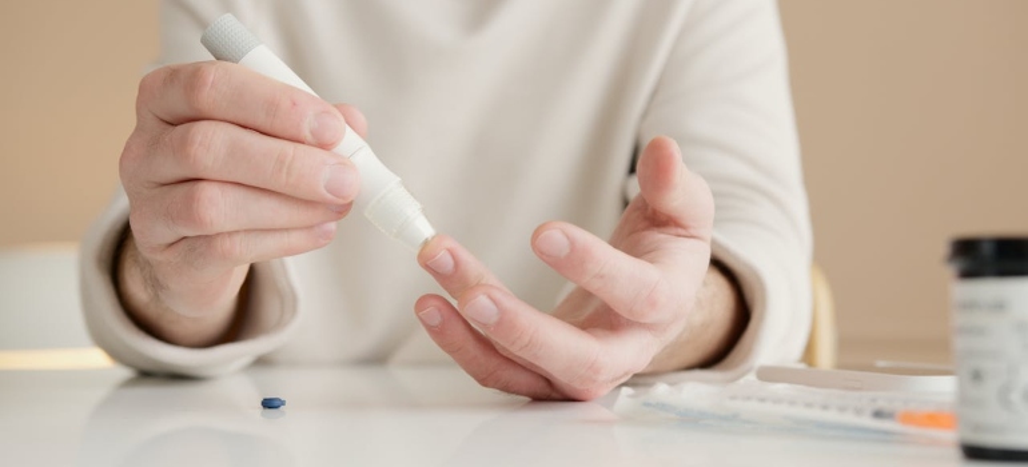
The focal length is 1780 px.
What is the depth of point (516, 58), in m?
0.876
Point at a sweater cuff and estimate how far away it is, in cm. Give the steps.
Position in the image: (162, 354)
Opposite edges: (82, 284), (287, 338)
Span in pixels = √((287 - 82)² + (338 - 284)²) = 212 px
True span ≈ 8.5 cm
Depth = focal length × true span / span in pixels = 1780 × 8.5 / 212 = 71.4 cm
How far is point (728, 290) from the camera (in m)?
0.712
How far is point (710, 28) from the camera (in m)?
0.858
